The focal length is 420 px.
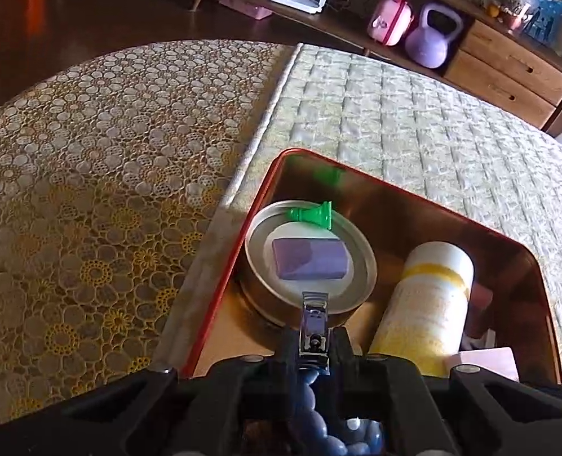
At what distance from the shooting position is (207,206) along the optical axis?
28.2 centimetres

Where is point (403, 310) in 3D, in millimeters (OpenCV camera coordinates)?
(62, 42, 204)

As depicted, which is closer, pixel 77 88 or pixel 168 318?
pixel 168 318

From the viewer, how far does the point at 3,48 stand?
1.176 meters

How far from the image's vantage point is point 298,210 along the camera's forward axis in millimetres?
248

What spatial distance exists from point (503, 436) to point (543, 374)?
0.584ft

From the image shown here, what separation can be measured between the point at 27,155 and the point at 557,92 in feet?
5.871

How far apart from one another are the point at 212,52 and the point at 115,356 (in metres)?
0.351

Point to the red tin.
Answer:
[539, 268]

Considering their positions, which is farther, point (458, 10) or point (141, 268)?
point (458, 10)

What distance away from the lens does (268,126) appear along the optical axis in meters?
0.358

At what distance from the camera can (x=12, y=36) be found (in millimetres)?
1239

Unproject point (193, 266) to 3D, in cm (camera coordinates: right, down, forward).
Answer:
(-5.2, 2.2, 24.5)

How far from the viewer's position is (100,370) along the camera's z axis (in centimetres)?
18.7

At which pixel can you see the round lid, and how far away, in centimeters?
(260, 256), 21.8 centimeters

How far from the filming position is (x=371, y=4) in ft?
5.542

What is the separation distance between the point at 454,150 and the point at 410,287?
0.278 m

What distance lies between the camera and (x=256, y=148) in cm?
33.3
